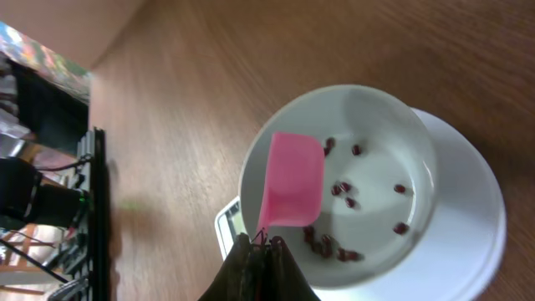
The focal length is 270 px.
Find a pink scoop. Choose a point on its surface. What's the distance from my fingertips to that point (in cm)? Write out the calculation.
Where the fingertips would meet: pixel (264, 250), depth ≈ 9.5 cm
Pink scoop: pixel (290, 209), depth ≈ 13.3 cm
Ahead = object depth - fingertip depth = 13.3 - 9.5 = 3.8 cm
Right of the fingertips ≈ 1.3 cm
Down from the fingertips ≈ -0.6 cm
Total distance = √(ahead² + right² + down²) = √(3.8² + 1.3² + (-0.6)²) = 4.1 cm
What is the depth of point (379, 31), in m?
0.274
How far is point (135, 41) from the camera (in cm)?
68.5
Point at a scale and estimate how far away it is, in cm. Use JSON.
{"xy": [446, 271], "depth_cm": 14.6}
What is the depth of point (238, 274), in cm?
6.5
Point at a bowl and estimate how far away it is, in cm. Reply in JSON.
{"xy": [352, 113], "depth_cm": 18.4}
